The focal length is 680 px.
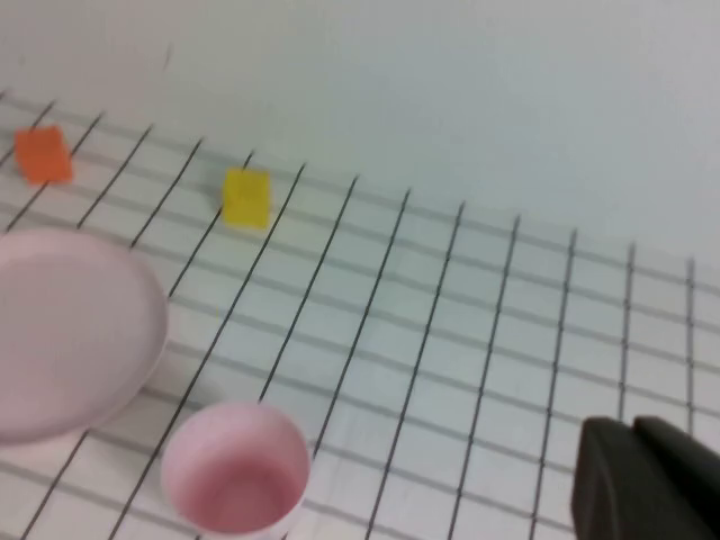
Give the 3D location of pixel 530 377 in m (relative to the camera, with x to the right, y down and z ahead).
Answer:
(0.137, 0.076, 0.522)

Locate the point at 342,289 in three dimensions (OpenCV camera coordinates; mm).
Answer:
(-7, 10, 561)

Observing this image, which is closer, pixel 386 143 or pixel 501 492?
pixel 501 492

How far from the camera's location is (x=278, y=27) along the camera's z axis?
54.4 centimetres

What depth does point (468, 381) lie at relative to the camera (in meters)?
0.516

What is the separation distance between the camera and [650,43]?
1.574 feet

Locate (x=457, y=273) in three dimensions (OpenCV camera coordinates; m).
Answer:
(0.091, -0.003, 0.580)

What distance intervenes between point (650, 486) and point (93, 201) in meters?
0.598

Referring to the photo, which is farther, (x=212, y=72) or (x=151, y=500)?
(x=212, y=72)

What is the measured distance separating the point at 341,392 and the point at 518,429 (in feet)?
0.430

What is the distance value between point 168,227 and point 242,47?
16.7cm

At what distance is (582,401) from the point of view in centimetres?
51.3

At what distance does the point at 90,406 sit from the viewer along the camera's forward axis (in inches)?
19.27

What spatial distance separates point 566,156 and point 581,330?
0.144 metres

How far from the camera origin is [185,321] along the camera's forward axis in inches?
21.29

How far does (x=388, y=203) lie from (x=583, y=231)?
17.9 centimetres

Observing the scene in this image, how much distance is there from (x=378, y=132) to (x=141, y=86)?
0.227 meters

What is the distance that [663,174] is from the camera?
55.7cm

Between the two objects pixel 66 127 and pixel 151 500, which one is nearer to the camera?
pixel 151 500

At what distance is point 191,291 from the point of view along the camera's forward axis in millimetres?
559

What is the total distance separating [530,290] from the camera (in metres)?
0.575
